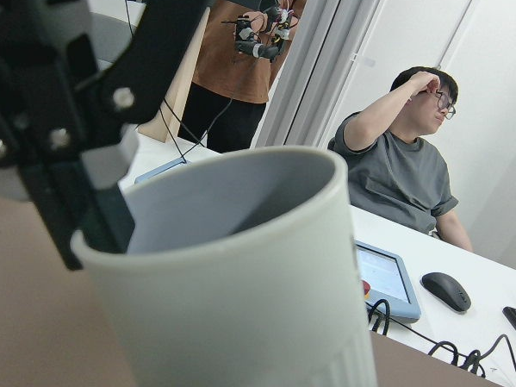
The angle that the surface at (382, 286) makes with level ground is 2 degrees.
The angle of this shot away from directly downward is 65 degrees.
